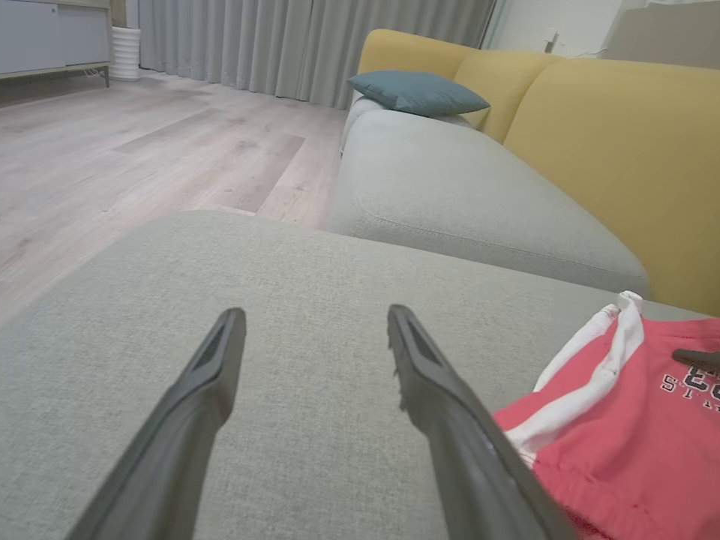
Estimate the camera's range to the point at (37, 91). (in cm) 196.4 centimeters.
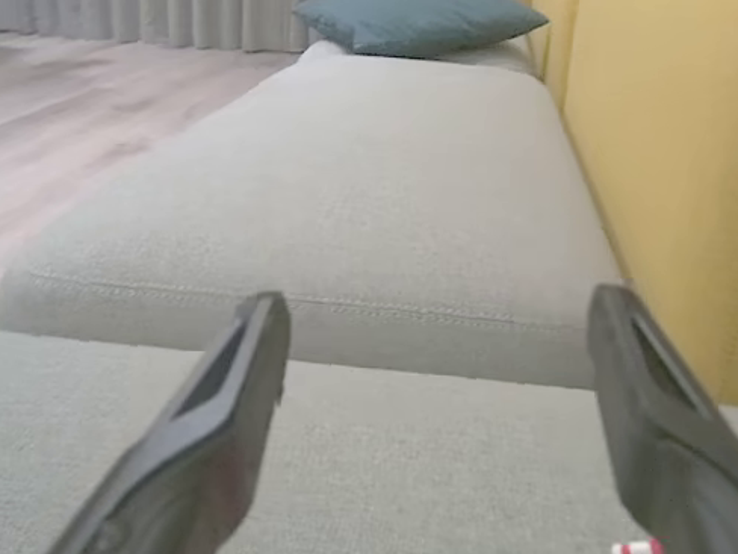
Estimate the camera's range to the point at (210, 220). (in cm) 68.3 centimeters.
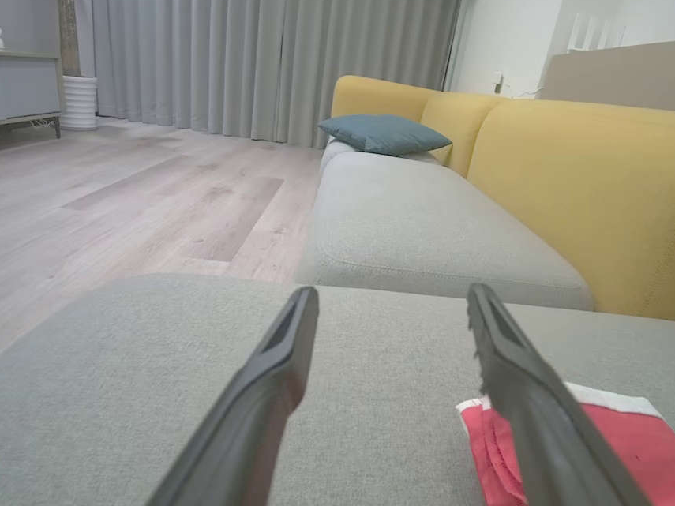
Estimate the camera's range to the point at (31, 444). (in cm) 26.1 centimeters.
